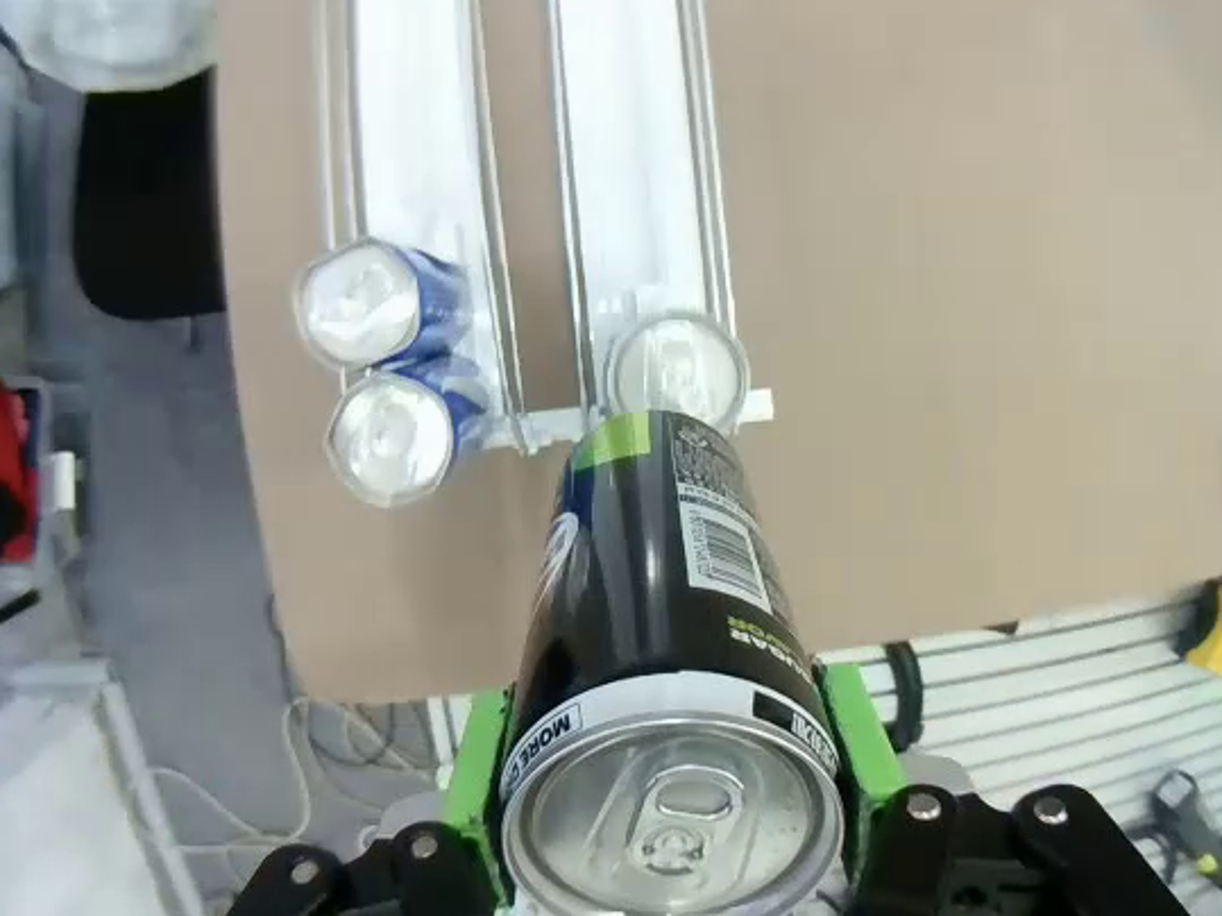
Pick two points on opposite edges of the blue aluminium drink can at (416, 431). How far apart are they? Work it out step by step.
True size ≈ 4.9 cm
Endpoints: (365, 380), (451, 466)
Size in pixels = √((451 − 365)² + (466 − 380)²) = 122 px
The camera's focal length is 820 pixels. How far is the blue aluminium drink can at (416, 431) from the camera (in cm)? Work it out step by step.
Distance from the camera = focal length × true size ÷ size in pixels = 820 × 4.9 ÷ 122 = 32.9 cm
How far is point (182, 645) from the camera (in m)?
1.388
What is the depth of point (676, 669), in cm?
11.6
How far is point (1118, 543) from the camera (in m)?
0.492
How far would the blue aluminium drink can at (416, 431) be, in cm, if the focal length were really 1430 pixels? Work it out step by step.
Distance from the camera = focal length × true size ÷ size in pixels = 1430 × 4.9 ÷ 122 = 57.4 cm
